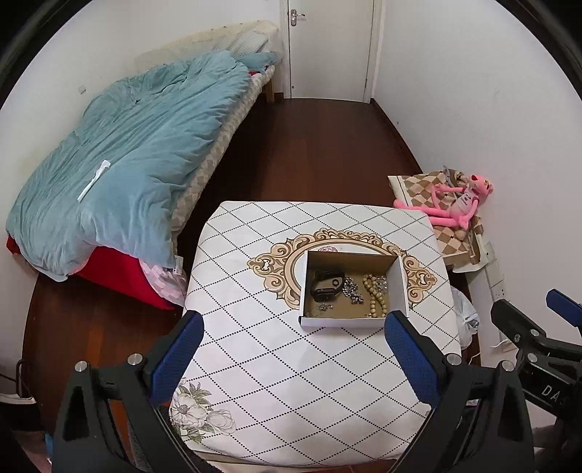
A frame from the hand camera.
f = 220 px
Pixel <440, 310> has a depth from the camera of 38.7 cm.
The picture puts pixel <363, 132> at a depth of 160.2 cm.
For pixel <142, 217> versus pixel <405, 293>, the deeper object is pixel <142, 217>.
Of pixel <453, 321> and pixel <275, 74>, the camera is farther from pixel <275, 74>.
